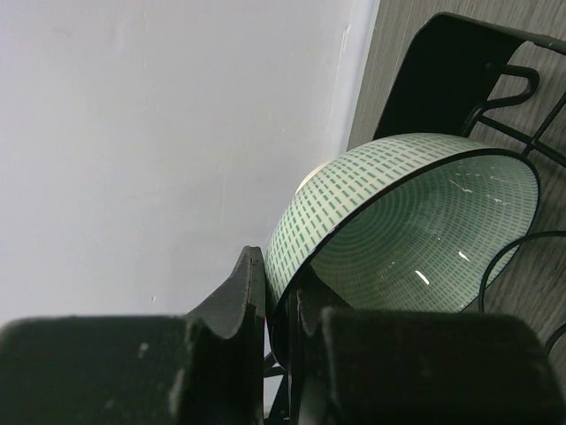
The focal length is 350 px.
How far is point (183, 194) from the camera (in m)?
0.34
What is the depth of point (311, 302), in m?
0.09
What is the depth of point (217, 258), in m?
0.39
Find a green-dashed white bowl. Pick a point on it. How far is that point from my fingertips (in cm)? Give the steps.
Where the fingertips would meet: at (275, 257), depth ≈ 14.9 cm
Green-dashed white bowl: at (401, 221), depth ≈ 16.9 cm
Ahead = object depth - fingertip depth = 16.9 - 14.9 = 2.0 cm
Right of the fingertips ≈ 6.1 cm
Down from the fingertips ≈ -1.5 cm
Total distance = √(ahead² + right² + down²) = √(2.0² + 6.1² + (-1.5)²) = 6.6 cm
